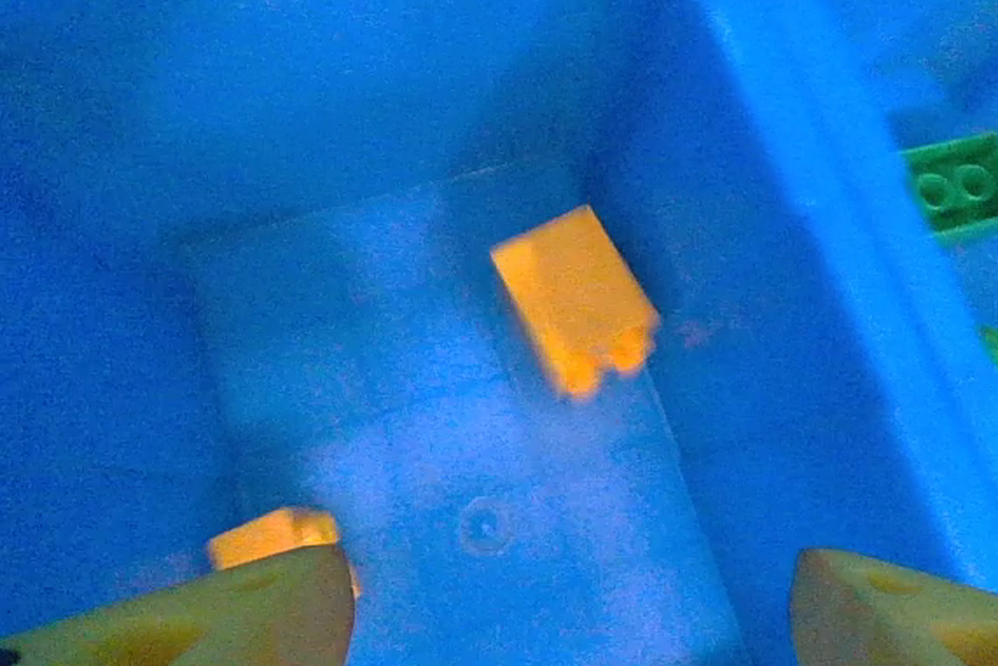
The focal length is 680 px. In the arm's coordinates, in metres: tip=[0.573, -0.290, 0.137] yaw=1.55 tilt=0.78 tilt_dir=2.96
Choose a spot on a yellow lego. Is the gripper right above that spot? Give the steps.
Yellow lego: pixel (588, 317)
Spot straight below the gripper: (509, 559)
Offset right in the image ≈ 0.018 m
Offset up in the image ≈ 0.064 m
Image right, in the arm's axes = (cos(yaw), sin(yaw)) = (cos(1.55), sin(1.55)) = (0.021, 1.000)
Image up, in the arm's axes = (-sin(yaw), cos(yaw)) = (-1.000, 0.021)
Move = offset right × image right + offset up × image up = 0.018 × (0.021, 1.000) + 0.064 × (-1.000, 0.021) = (-0.064, 0.019) m
New position = tip + move = (0.573, -0.290) + (-0.064, 0.019) = (0.509, -0.271) m
Length of the move = √((-0.064)² + 0.019²) = 0.067 m
Lined up (within 0.02 m)? 0.067 ≥ 0.02, so no
